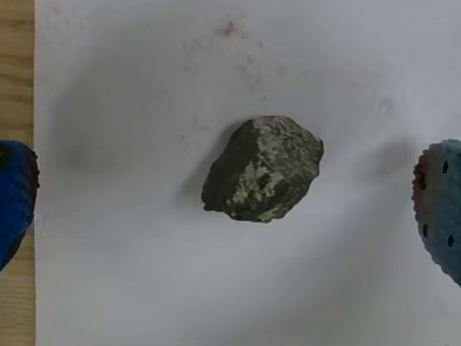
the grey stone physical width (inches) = 0.8
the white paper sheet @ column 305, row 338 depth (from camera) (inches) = 5.7
